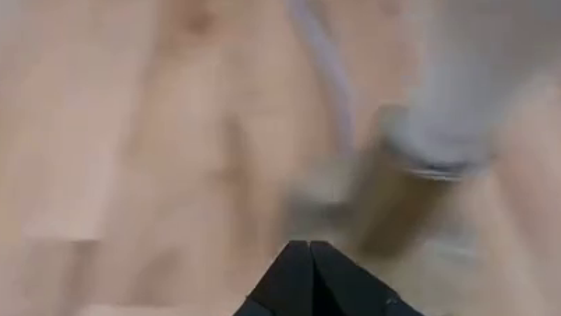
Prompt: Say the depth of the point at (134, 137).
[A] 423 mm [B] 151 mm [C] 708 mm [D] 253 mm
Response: [D] 253 mm

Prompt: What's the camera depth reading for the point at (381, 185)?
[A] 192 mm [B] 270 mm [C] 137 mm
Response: [A] 192 mm

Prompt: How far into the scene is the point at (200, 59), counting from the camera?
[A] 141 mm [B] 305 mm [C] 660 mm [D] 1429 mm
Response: [B] 305 mm

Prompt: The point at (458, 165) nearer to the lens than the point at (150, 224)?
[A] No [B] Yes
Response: [B] Yes

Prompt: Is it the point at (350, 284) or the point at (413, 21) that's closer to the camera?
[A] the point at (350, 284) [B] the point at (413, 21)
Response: [A] the point at (350, 284)

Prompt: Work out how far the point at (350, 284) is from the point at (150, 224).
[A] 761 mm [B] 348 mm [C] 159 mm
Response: [C] 159 mm

